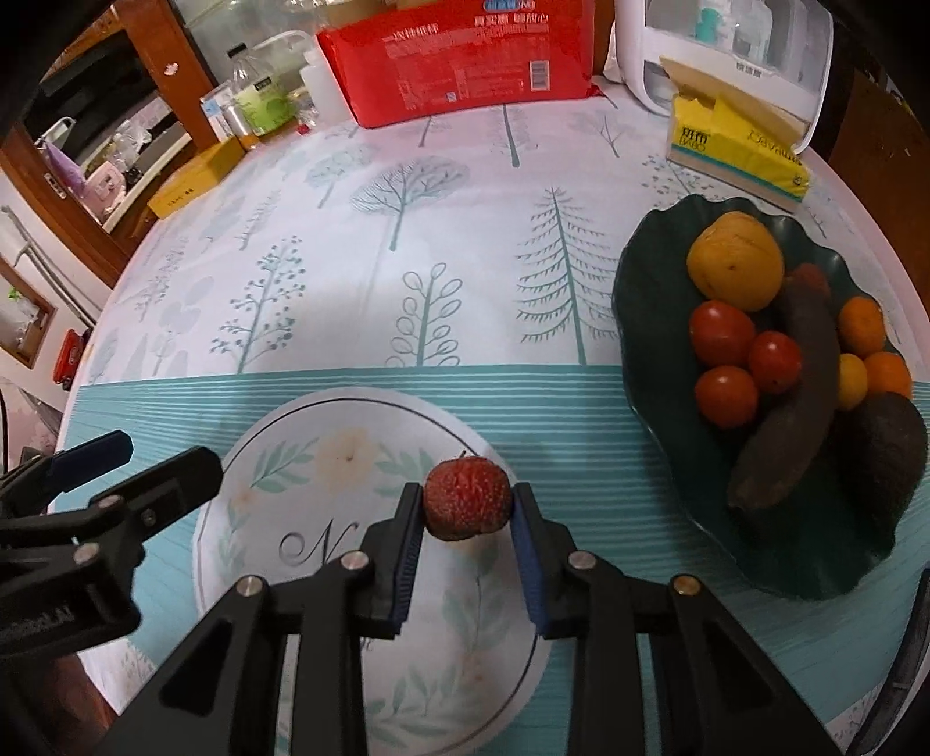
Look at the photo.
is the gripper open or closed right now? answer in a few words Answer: partly closed, gripping something
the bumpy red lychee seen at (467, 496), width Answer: 28 millimetres
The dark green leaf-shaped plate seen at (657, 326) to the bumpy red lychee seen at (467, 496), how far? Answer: 115 millimetres
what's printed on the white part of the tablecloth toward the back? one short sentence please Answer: it has green trees and leafy plants printed on it.
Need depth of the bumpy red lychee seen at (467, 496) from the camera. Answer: 105 millimetres
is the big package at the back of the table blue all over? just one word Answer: no
